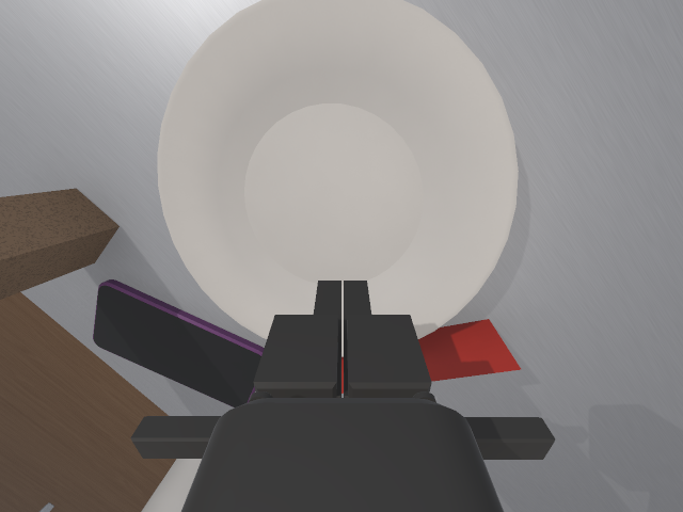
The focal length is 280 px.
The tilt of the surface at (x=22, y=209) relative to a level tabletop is 90 deg.
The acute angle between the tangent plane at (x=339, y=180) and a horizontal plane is 0 deg.
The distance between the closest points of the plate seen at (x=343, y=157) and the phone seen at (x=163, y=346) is 3.5 cm.
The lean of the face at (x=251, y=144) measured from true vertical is 69 deg.
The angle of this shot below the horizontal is 68 deg.
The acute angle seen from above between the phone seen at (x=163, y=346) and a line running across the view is 24 deg.
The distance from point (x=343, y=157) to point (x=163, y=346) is 20.4 cm.
